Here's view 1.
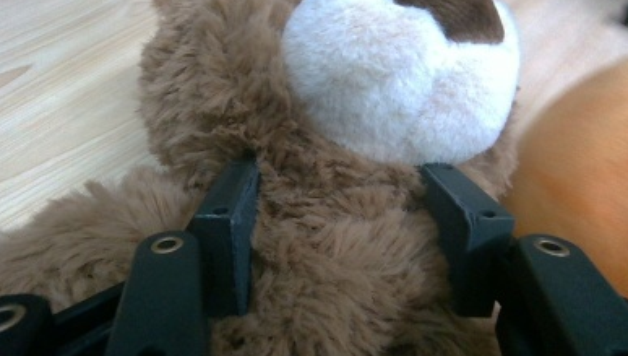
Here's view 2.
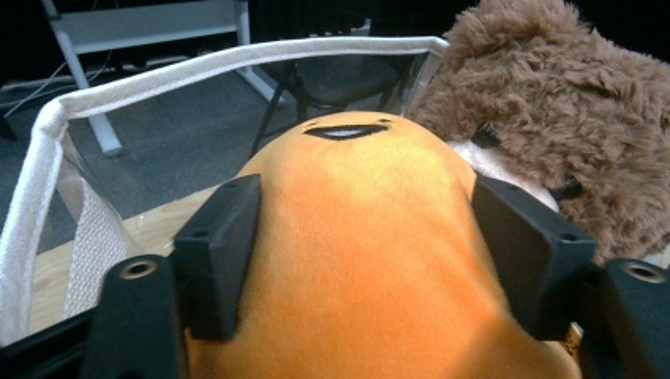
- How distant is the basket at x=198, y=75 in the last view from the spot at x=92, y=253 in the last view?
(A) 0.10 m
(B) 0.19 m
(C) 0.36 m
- (A)
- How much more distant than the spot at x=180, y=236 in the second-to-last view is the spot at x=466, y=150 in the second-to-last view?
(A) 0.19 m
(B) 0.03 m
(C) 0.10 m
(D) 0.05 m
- (B)
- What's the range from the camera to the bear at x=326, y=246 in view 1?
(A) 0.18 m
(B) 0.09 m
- (B)
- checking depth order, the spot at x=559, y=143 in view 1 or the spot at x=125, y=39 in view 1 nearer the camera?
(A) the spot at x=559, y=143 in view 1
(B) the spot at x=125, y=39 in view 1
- (A)
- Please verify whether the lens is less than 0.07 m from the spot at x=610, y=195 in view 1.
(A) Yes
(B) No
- (B)
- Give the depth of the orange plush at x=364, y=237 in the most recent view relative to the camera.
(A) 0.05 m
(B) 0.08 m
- (B)
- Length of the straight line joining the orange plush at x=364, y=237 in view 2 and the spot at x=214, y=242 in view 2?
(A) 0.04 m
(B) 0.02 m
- (A)
